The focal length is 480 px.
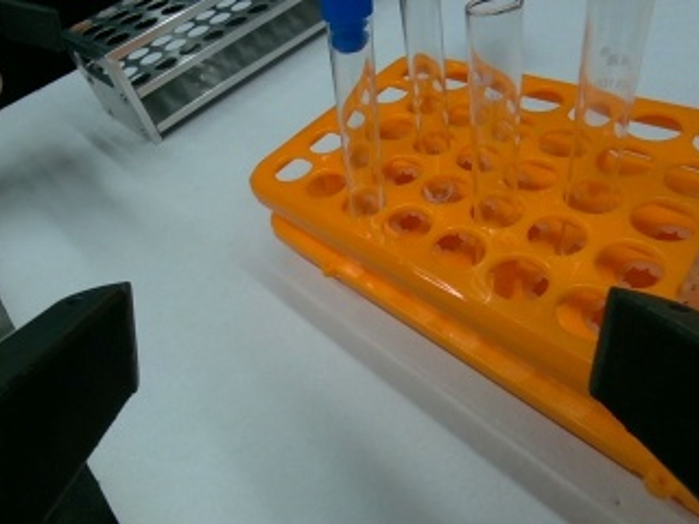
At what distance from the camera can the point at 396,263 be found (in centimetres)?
16.7

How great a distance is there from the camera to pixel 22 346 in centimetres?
6.4

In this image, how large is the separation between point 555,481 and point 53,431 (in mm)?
149

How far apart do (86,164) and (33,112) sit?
16.0 cm

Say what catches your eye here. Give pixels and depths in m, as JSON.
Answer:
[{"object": "orange rack", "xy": [507, 252], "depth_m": 0.158}, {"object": "blue-capped tube", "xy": [354, 99], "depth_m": 0.158}]

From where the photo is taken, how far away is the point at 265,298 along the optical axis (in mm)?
232

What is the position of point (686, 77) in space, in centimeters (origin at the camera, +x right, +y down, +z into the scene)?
(18.7, -10.3, 27.9)

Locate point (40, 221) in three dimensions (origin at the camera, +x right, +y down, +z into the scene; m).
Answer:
(-0.219, -0.029, 0.318)

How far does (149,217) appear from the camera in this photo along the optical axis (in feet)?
0.969

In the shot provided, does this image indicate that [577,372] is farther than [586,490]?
No

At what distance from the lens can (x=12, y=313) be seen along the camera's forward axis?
26.1 cm

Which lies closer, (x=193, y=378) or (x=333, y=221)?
(x=333, y=221)

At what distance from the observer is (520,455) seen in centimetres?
16.3

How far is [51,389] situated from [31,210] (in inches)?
13.18

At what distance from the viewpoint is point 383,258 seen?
0.559 ft

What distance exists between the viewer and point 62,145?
390 mm
